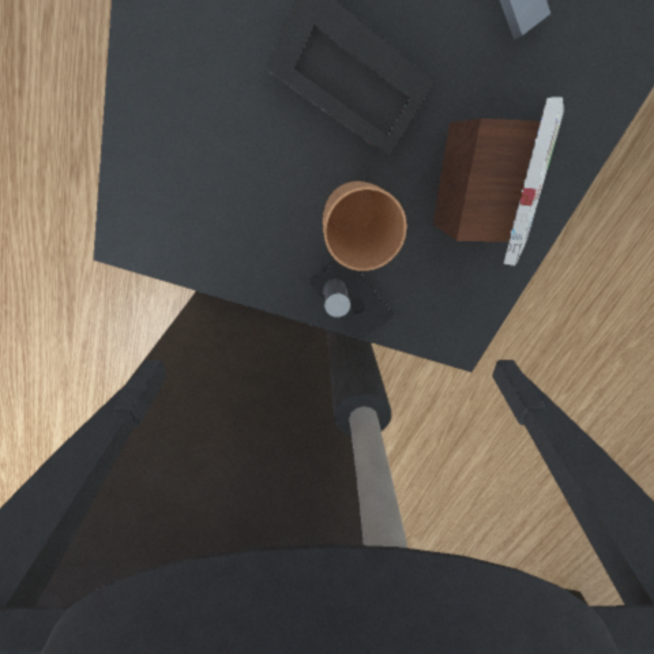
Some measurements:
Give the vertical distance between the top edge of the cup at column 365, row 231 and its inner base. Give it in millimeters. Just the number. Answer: 114
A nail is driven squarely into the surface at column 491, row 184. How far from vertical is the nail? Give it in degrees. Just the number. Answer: 0
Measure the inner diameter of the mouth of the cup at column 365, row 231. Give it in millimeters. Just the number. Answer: 71
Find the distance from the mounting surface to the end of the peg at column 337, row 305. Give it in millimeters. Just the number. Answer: 50
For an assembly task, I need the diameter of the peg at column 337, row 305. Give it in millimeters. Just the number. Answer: 29
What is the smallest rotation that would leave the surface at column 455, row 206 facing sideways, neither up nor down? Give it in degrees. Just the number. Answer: 0
